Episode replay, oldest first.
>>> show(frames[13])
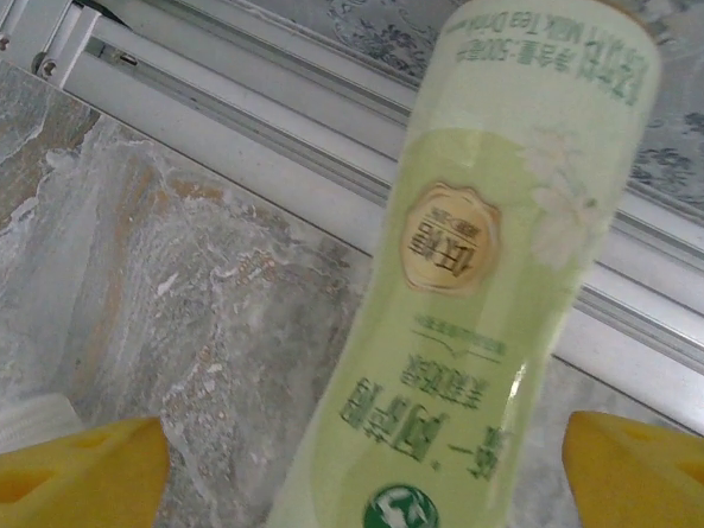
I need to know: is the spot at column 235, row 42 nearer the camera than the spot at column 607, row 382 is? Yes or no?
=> no
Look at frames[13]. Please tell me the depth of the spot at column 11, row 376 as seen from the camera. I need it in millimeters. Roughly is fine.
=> 197 mm
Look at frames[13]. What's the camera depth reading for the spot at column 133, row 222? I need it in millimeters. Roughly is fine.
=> 190 mm
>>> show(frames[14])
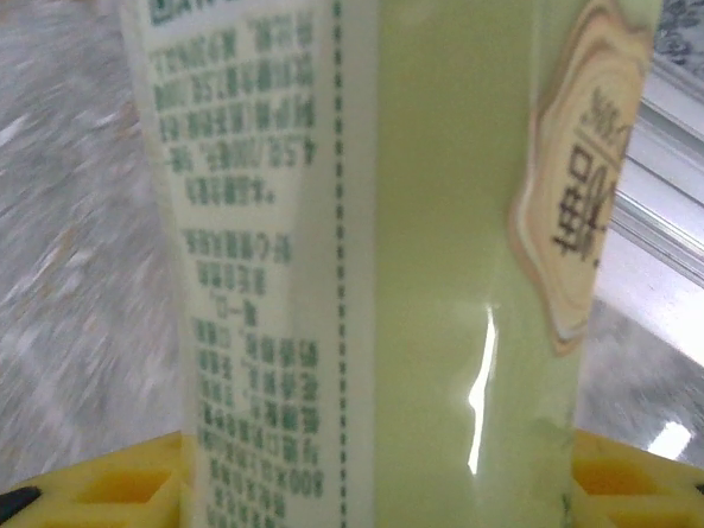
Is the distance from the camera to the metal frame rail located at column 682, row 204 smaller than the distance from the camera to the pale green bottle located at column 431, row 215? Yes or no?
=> no
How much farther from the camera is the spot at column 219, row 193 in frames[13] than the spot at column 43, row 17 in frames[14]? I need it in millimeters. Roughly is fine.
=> 61 mm
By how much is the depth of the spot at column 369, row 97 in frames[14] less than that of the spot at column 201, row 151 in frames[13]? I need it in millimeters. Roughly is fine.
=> 142 mm
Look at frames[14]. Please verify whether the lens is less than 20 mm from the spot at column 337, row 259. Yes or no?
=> no
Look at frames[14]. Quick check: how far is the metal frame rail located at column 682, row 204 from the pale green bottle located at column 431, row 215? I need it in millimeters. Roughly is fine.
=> 109 mm
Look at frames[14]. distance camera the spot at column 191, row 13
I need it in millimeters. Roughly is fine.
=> 53 mm
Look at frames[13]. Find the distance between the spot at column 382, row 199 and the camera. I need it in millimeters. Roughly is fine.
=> 178 mm
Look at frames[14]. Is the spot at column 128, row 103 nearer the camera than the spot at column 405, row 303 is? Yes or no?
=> no
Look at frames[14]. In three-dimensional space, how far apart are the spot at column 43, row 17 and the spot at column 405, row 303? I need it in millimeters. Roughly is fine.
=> 132 mm
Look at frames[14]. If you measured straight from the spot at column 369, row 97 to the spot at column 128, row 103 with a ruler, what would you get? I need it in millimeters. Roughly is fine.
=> 100 mm
